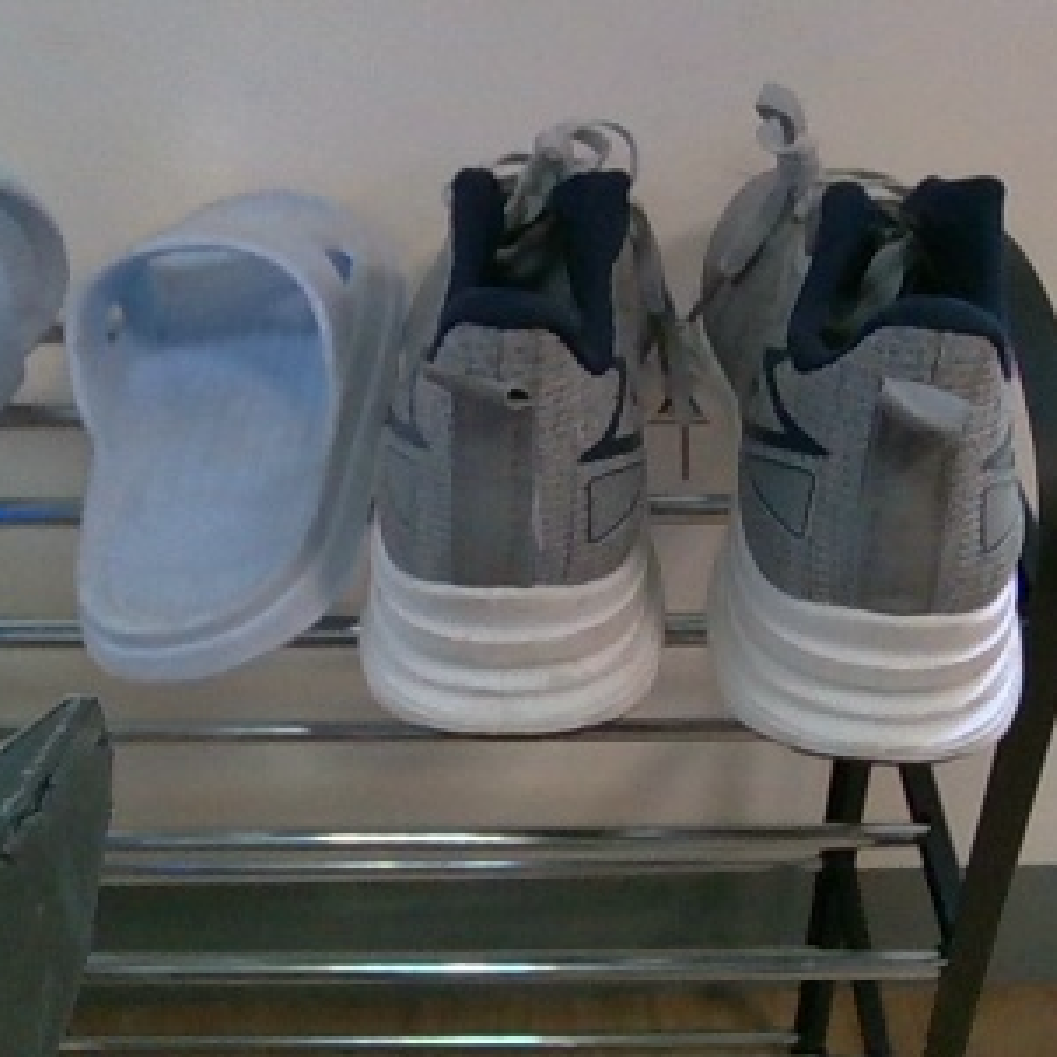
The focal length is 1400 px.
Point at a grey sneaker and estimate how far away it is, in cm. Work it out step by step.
Location: (852, 295)
Endpoints: (855, 177), (873, 758)
Apparent size = √((873 − 855)² + (758 − 177)²) = 581 px
Actual size ≈ 14.3 cm
Depth = focal length × actual size ÷ apparent size = 1400 × 14.3 ÷ 581 = 34.5 cm
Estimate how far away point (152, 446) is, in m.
0.418
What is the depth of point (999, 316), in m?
0.326
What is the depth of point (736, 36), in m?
0.518
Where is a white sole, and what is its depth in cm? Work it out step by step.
Location: (551, 656)
Endpoints: (361, 629), (659, 641)
Apparent size = √((659 − 361)² + (641 − 629)²) = 298 px
Actual size ≈ 7.8 cm
Depth = focal length × actual size ÷ apparent size = 1400 × 7.8 ÷ 298 = 36.6 cm
